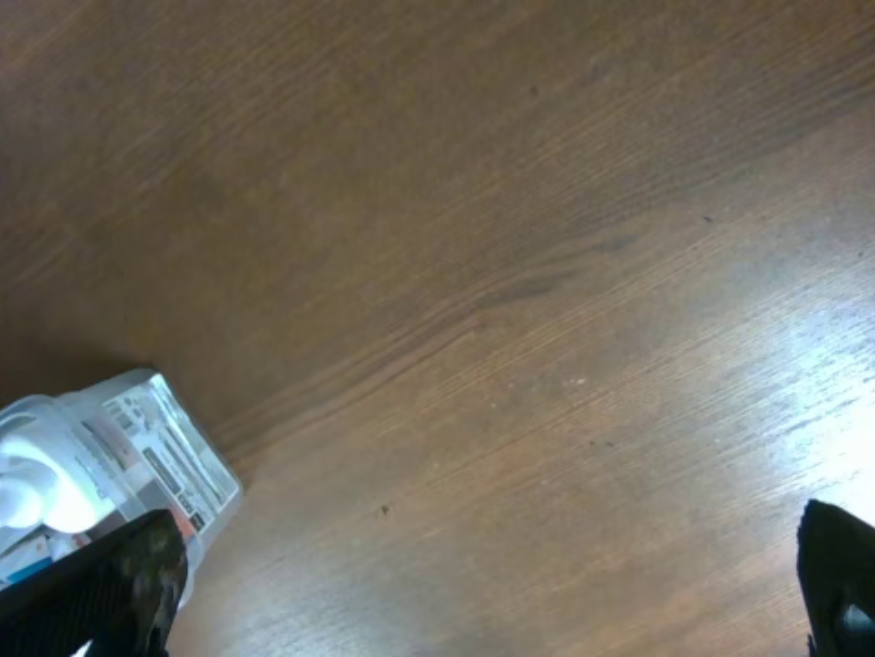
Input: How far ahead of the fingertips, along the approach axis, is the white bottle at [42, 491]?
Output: 6.0 in more.
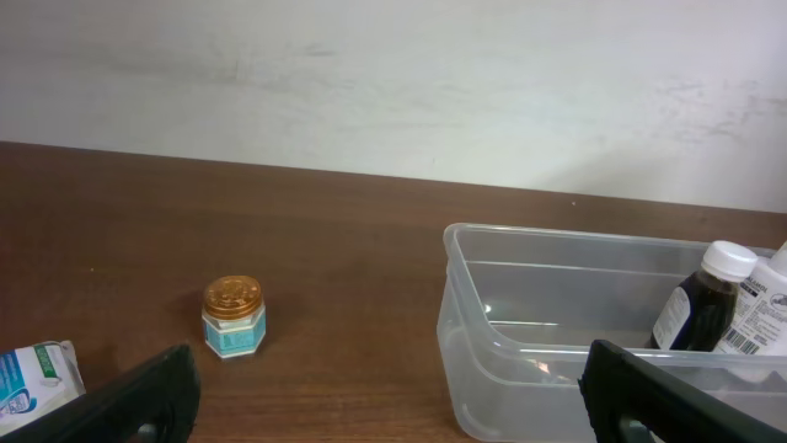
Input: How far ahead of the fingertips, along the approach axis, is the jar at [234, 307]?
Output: 5.9 in more.
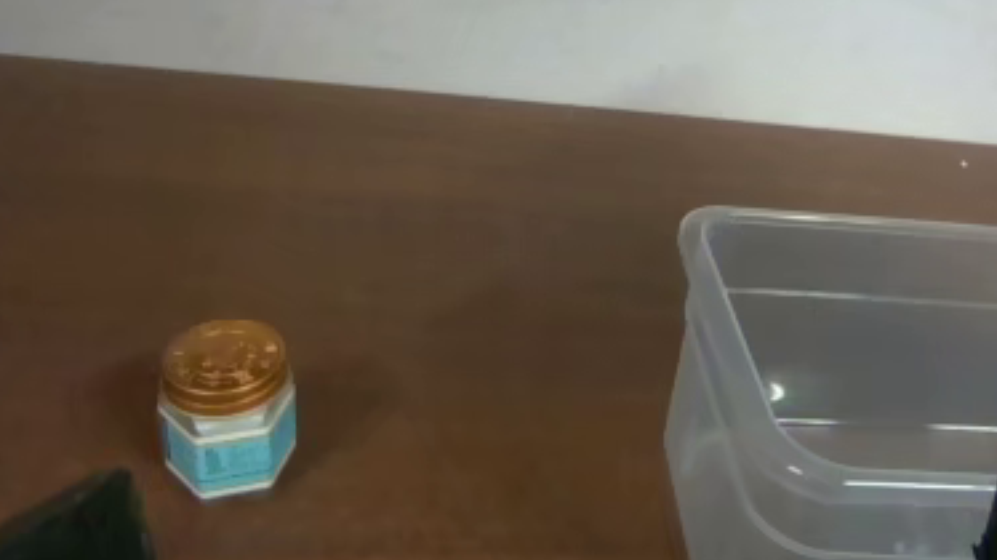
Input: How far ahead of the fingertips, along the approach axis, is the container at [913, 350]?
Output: 8.6 in more.
